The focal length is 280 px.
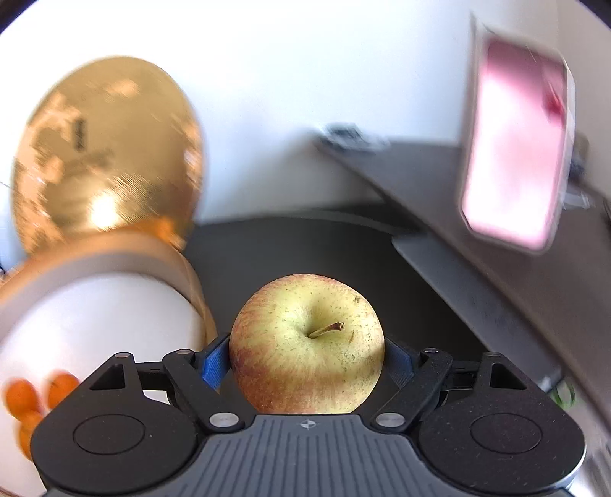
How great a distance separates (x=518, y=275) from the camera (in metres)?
0.148

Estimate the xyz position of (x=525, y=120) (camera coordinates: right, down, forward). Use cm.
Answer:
(15.1, -10.5, 13.5)

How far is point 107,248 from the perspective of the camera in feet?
0.998

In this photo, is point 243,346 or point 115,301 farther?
point 115,301

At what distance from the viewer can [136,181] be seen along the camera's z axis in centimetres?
30.5

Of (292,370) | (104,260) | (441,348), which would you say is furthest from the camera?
(104,260)

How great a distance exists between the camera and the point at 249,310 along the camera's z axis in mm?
120

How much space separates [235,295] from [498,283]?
27.4cm

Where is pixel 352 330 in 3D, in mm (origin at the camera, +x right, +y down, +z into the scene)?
(17, 25, 113)

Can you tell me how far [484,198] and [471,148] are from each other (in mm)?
37

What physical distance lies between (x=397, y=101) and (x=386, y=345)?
487 mm

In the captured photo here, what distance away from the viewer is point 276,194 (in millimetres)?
491

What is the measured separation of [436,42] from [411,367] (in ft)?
1.925

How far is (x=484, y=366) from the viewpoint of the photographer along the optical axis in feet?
0.247

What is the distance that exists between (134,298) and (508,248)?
1.248 ft

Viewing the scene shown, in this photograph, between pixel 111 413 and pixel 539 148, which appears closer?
pixel 111 413

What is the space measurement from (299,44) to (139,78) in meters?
0.248

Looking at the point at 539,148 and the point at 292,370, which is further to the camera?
the point at 539,148

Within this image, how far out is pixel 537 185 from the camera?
149 millimetres

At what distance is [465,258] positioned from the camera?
16.9 centimetres

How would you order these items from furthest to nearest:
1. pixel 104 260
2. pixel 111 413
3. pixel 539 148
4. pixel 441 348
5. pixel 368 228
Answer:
pixel 368 228 > pixel 104 260 > pixel 441 348 > pixel 539 148 > pixel 111 413

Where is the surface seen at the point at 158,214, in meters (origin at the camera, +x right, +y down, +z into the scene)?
(-0.195, -0.071, 0.325)

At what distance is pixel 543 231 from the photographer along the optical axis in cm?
15.8
